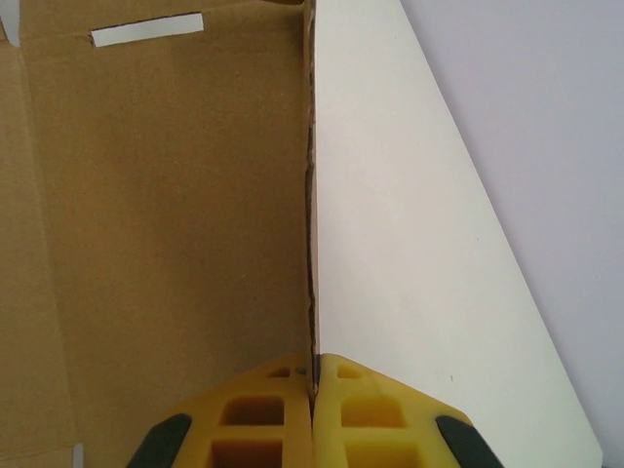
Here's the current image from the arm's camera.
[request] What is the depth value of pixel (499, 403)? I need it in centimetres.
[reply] 39.9 centimetres
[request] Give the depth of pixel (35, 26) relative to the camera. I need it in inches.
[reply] 5.0 inches
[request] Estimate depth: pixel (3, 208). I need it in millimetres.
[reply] 118 millimetres
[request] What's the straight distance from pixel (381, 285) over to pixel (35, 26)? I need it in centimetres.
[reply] 27.0 centimetres
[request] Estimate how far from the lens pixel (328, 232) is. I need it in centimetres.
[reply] 29.4 centimetres
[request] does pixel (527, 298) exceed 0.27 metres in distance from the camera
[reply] yes
